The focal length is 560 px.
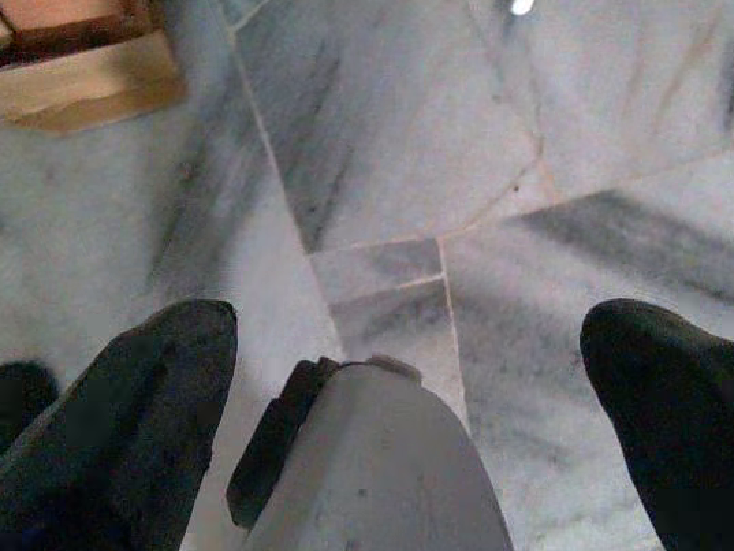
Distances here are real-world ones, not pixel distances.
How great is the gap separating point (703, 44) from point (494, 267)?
40.4 centimetres

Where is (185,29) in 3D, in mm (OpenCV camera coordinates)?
(-199, -269, 607)

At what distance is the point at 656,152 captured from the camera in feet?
2.141

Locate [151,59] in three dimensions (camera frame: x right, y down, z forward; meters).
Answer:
(-0.209, -0.208, 0.534)

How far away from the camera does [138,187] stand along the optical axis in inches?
22.74

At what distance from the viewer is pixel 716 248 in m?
0.643

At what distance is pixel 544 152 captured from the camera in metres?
0.634

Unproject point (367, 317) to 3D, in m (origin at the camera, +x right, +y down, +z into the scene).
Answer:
(0.000, 0.046, 0.581)

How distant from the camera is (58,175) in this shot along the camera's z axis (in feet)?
1.868

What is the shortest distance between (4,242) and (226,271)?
0.222 m

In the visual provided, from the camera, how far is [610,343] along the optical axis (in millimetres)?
91

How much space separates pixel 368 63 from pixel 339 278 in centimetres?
24.9

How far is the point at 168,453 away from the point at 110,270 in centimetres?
55.0

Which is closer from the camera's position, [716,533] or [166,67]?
[716,533]

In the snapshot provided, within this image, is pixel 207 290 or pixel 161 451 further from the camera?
pixel 207 290

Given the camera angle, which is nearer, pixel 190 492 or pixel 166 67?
pixel 190 492

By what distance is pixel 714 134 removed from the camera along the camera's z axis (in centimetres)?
66.7

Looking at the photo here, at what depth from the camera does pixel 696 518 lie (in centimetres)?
7.0

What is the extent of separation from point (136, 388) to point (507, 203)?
1.945 feet

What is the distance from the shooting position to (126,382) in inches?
2.59

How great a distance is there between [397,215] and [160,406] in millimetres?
546
